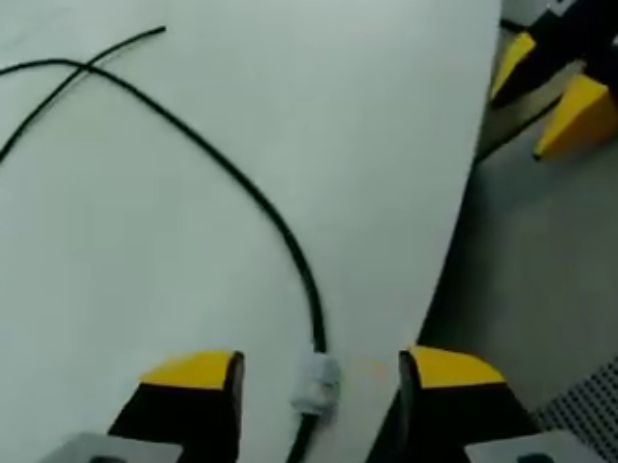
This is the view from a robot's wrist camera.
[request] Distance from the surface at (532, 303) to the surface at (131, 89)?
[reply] Roughly 0.346 m
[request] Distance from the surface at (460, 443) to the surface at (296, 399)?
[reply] Roughly 0.127 m
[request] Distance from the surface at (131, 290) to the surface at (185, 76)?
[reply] Roughly 0.207 m
